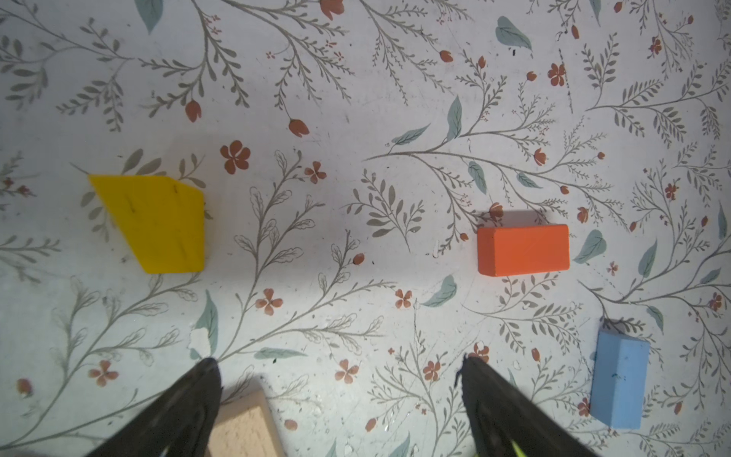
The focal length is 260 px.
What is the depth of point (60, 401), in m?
0.128
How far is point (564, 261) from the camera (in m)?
0.174
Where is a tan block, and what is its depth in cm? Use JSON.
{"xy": [241, 431], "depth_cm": 13.2}
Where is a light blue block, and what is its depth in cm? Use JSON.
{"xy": [618, 379], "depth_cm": 18.5}
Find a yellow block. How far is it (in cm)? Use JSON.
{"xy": [154, 224], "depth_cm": 11.5}
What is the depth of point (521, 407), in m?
0.067
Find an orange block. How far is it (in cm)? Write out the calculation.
Pixel: (521, 249)
Edge pixels: (478, 252), (569, 249)
Size in pixels = sqrt((569 - 478)**2 + (252 - 249)**2) = 91 px
Physical size ~ 6.3 cm
Distance from the camera = focal length * physical size / size in pixels = 260 * 6.3 / 91 = 18.0 cm
